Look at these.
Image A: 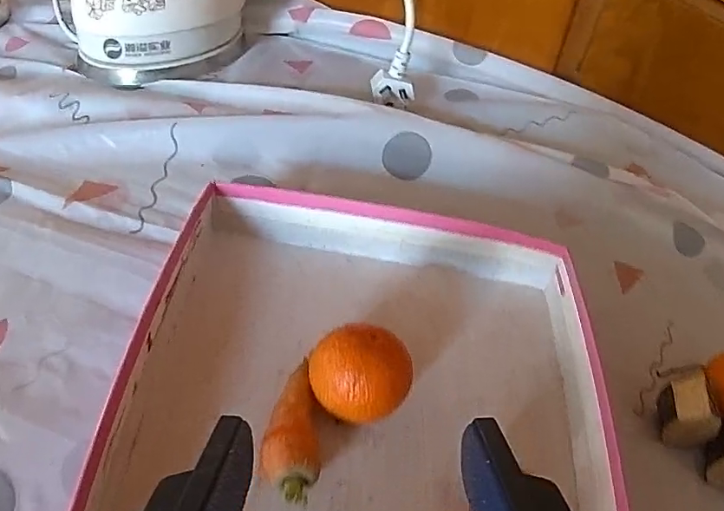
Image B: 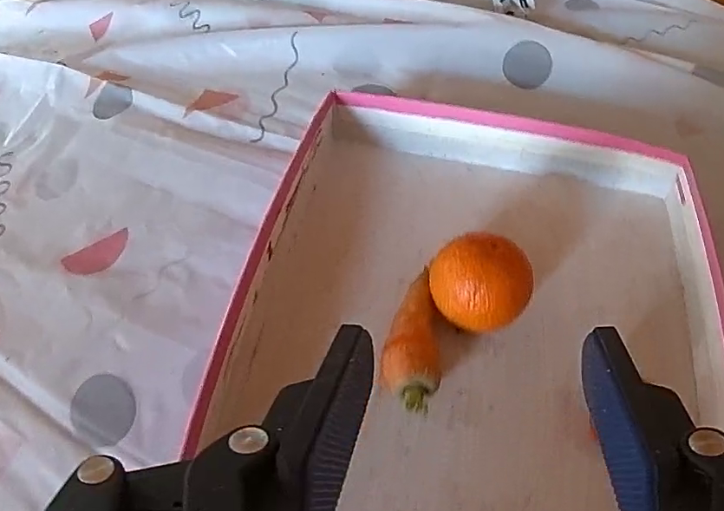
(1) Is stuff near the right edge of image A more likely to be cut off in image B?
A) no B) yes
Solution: B
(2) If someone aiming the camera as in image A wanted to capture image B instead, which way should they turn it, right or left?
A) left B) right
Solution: A
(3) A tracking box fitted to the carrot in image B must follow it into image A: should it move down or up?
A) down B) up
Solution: A
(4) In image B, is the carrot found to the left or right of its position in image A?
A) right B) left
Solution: A
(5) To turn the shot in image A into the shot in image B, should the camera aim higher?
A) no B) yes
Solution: A
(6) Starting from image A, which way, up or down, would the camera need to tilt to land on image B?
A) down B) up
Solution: A
